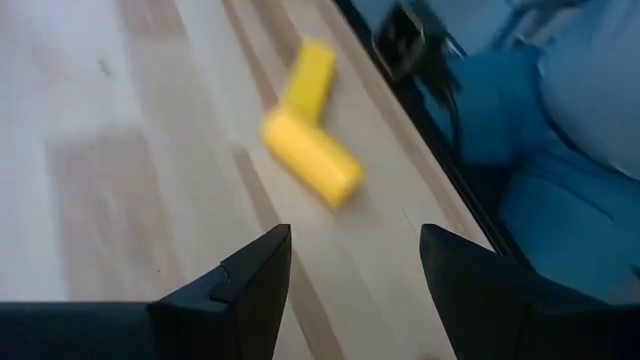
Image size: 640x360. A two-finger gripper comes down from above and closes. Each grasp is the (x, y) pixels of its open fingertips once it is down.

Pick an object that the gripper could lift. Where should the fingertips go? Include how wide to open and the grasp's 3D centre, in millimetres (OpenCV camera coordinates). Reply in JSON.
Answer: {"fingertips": [[272, 193], [338, 139]], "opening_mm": 61, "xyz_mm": [-9, -11, 198]}

